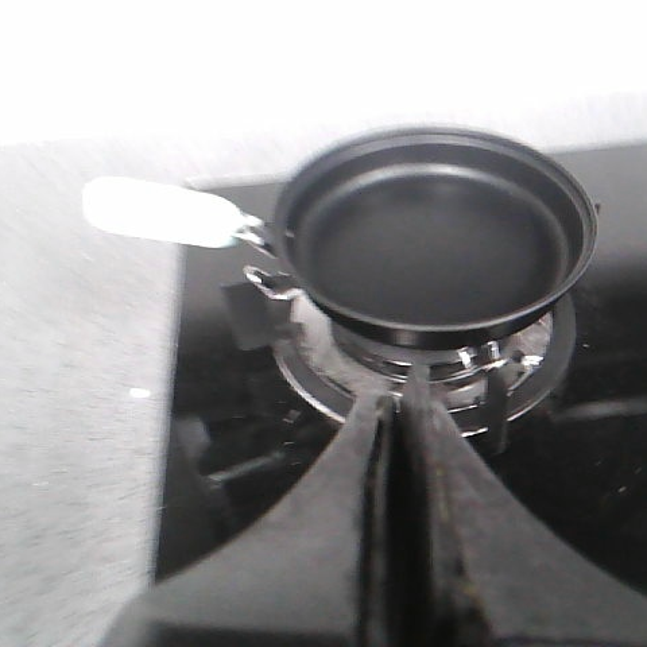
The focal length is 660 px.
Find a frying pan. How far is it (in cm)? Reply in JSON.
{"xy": [433, 239], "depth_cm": 36.9}
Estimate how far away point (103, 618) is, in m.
0.281
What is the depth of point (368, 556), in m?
0.071
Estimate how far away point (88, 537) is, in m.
0.307
